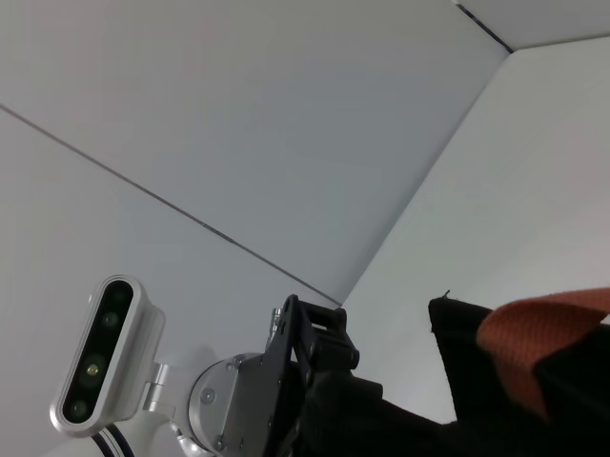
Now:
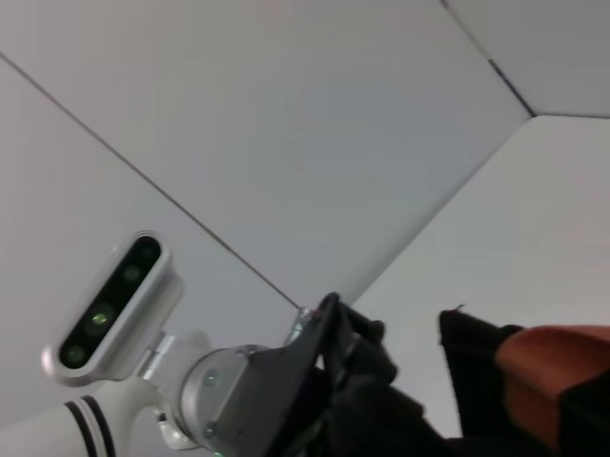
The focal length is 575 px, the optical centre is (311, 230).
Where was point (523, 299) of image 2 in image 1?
[527, 237]
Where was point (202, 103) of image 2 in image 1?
[178, 102]
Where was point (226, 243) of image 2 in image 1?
[228, 236]
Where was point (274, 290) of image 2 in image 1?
[284, 274]
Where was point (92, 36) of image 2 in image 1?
[57, 56]
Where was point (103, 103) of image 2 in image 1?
[80, 120]
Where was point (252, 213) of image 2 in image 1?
[248, 202]
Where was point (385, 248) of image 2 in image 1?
[387, 212]
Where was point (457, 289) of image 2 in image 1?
[462, 240]
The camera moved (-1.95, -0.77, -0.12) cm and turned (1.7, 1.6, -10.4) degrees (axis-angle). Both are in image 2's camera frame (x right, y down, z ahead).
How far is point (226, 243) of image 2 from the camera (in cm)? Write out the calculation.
In image 1: (228, 236)
Lens distortion: small
With the camera's turn undone = (228, 236) rotated by (-1.7, -1.6, 10.4) degrees = (210, 236)
Parallax in x = 210 - 226 = -16 px
Pixels from centre = 210 - 311 = -101 px
Depth = (focal length * move right - pixels from centre * move ahead) / parallax = (575 * (-1.95) - (-101) * (-0.12)) / (-16) = (-1121.25 - 12.12) / (-16) = -1133.37 / (-16) = 70.8 cm
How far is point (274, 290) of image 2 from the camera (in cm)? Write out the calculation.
In image 1: (284, 274)
Lens distortion: small
With the camera's turn undone = (284, 274) rotated by (-1.7, -1.6, 10.4) degrees = (259, 284)
Parallax in x = 259 - 274 = -15 px
Pixels from centre = 259 - 311 = -52 px
Depth = (focal length * move right - pixels from centre * move ahead) / parallax = (575 * (-1.95) - (-52) * (-0.12)) / (-15) = (-1121.25 - 6.24) / (-15) = -1127.49 / (-15) = 75.2 cm
